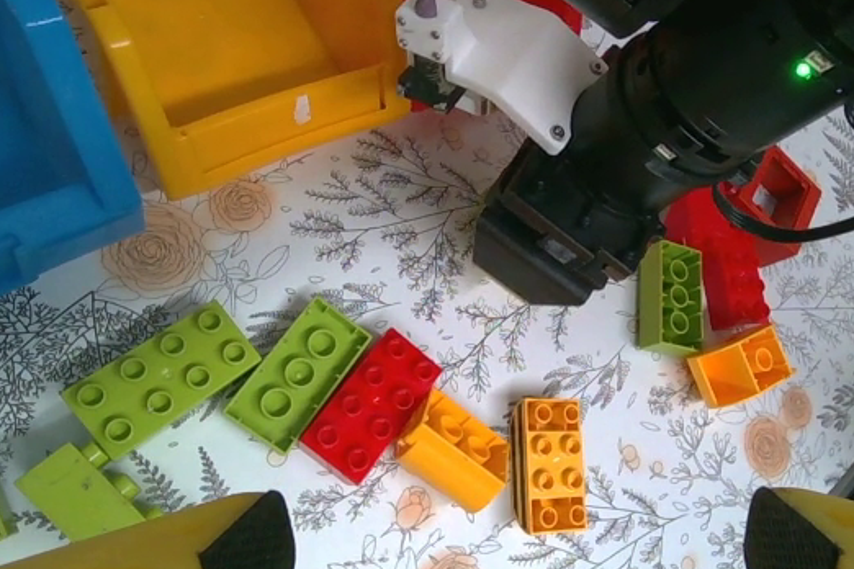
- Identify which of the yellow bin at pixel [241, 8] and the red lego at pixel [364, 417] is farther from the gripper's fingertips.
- The yellow bin.
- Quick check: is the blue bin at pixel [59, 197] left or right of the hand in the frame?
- Left.
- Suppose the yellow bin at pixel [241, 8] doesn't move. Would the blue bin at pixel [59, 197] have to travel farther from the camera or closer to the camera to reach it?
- Farther.
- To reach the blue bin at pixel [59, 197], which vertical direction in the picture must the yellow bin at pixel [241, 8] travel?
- Down.
